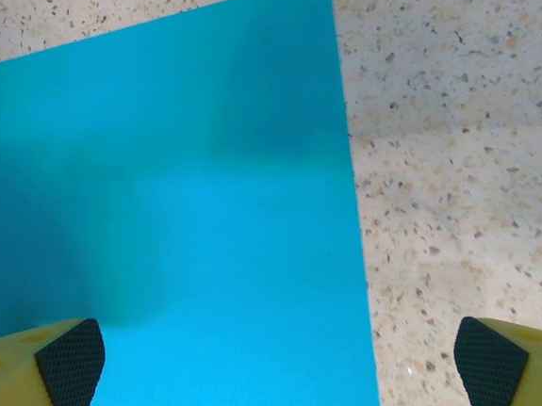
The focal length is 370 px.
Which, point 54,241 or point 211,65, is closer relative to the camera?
point 211,65

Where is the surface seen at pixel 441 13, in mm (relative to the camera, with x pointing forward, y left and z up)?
(132, -62, 69)

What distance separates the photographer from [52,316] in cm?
17.7

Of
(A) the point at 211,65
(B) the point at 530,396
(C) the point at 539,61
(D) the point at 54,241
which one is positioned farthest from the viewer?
(D) the point at 54,241

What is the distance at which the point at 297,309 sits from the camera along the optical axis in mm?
145

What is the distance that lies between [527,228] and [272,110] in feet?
0.333

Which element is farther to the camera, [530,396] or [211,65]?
[211,65]

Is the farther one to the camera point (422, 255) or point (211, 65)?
point (211, 65)

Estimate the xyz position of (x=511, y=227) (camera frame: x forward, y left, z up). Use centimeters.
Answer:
(12.6, -8.3, -0.8)

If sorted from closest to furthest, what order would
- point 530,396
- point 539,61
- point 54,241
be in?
1. point 530,396
2. point 539,61
3. point 54,241

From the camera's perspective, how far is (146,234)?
0.163m

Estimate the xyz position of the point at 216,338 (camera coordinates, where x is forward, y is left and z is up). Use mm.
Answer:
(154, 23, -57)

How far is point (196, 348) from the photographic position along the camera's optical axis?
0.514 ft

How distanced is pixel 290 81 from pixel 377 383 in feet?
0.397

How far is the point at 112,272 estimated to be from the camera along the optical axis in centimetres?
16.8

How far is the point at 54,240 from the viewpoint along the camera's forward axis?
177mm

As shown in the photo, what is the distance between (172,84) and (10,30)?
9.9cm

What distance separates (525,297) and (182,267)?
13.0 cm

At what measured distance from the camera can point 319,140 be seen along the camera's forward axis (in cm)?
14.4

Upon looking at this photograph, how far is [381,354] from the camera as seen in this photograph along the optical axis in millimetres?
137

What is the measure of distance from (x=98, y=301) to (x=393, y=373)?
131mm

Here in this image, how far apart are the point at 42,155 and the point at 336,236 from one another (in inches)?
5.75

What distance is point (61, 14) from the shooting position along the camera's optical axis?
177mm
